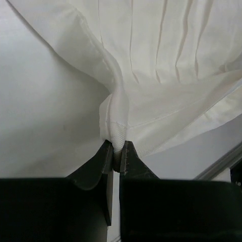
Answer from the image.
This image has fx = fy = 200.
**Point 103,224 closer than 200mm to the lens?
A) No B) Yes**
B) Yes

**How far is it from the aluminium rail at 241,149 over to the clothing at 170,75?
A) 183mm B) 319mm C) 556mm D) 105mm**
B) 319mm

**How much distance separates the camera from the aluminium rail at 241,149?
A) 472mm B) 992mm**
A) 472mm

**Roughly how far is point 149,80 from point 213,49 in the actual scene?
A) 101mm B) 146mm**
B) 146mm

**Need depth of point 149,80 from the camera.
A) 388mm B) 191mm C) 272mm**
C) 272mm

